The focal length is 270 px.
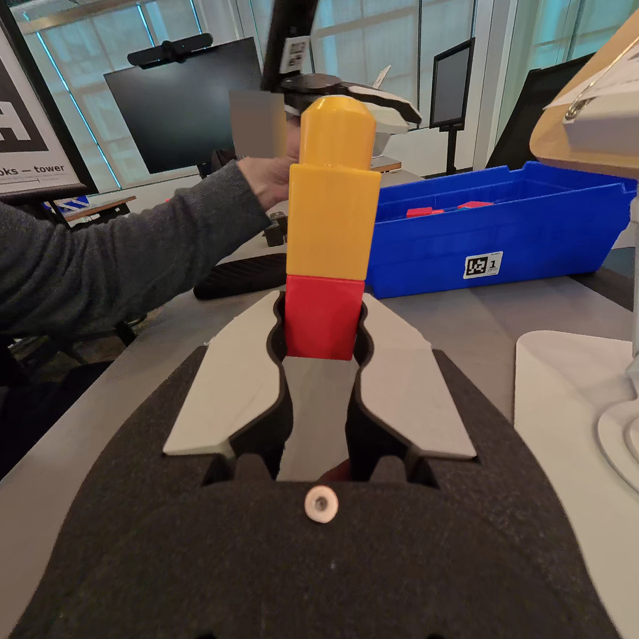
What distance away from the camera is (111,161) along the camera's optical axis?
446.7 centimetres

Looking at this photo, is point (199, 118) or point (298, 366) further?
point (199, 118)

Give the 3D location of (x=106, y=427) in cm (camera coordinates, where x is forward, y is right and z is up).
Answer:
(25.3, -20.1, -10.2)

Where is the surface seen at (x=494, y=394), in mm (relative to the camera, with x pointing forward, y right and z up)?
(212, 138, -59)

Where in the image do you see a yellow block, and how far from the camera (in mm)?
(331, 221), 97 mm

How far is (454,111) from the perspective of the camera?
1.392 metres

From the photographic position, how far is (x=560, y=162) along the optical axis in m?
0.161

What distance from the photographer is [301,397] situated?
0.797 ft

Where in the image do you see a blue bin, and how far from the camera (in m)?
(484,235), 0.295 m

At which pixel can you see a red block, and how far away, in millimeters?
(321, 318), 113 millimeters

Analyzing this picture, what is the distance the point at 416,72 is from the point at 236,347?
5501 mm

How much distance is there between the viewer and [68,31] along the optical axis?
3.613 m

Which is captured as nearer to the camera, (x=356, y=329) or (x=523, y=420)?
(x=356, y=329)

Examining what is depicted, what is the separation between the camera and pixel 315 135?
0.291ft

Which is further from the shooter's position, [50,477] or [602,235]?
[602,235]

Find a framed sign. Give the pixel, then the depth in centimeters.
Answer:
(31,121), 51.2 centimeters

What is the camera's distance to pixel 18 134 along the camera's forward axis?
1.642 ft

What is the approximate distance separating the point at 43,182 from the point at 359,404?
0.793 meters

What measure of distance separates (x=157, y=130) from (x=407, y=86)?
3579mm

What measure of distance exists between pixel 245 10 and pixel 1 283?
17.100 ft

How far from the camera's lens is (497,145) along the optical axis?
1.171 metres
